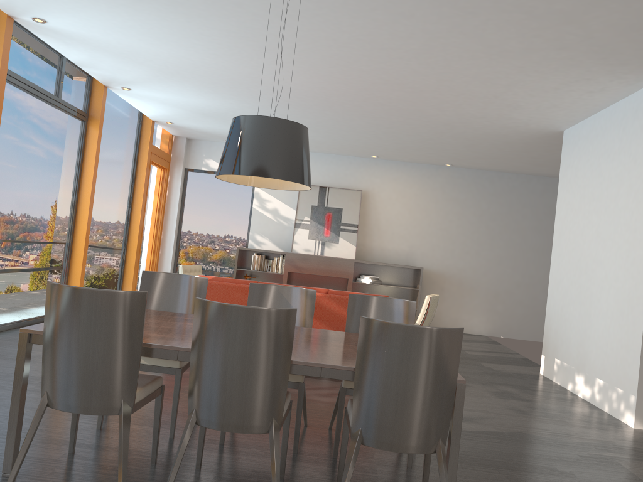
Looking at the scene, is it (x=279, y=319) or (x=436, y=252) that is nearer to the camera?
(x=279, y=319)

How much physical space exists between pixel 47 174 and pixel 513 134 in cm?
607

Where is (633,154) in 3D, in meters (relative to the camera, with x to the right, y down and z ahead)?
(3.03, -0.79, 5.41)

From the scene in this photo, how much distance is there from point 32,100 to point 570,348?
21.8 ft

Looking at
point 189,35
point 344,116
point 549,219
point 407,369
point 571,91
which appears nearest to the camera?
point 407,369

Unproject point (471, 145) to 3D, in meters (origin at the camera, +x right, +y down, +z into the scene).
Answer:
(2.33, -1.41, 8.66)

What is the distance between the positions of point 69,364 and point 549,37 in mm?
4158

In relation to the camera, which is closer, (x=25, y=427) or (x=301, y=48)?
(x=25, y=427)

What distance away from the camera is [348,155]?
35.3ft

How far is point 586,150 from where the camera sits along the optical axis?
648 cm

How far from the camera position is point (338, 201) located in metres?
10.6

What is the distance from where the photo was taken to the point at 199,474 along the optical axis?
2938mm

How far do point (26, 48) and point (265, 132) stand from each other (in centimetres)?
434

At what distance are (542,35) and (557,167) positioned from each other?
5.70 metres

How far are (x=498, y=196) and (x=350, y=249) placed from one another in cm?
305

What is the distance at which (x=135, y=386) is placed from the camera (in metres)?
2.59

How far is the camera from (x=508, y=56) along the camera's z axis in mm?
4938

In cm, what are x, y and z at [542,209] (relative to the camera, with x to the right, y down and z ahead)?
(423, -50, 1066)

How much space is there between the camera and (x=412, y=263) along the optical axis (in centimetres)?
1069

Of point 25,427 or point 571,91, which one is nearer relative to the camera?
point 25,427

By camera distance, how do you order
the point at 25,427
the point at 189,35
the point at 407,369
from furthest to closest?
the point at 189,35 > the point at 25,427 > the point at 407,369

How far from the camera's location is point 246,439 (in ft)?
11.6

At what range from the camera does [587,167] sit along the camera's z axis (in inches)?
252
